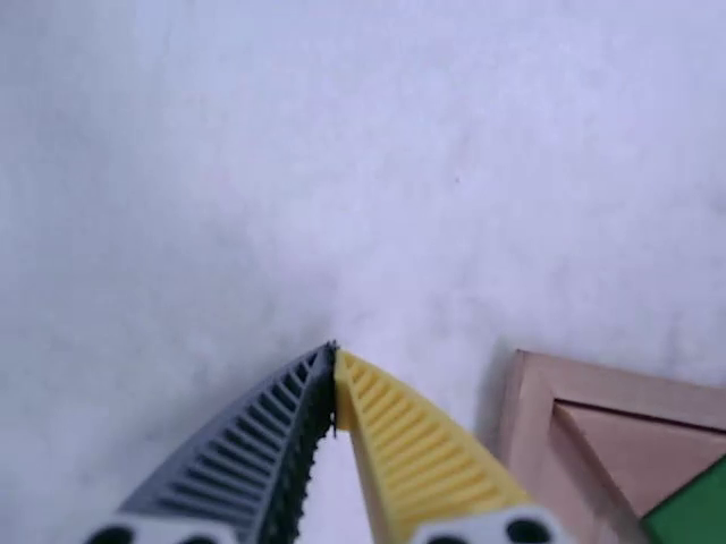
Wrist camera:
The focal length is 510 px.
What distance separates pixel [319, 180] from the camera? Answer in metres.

0.120 metres

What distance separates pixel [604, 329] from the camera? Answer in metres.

0.125 metres

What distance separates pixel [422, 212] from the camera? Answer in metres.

0.122 metres

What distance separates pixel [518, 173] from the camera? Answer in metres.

0.123 metres

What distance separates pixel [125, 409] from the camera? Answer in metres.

0.118 metres

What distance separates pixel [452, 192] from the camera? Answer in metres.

0.122 metres

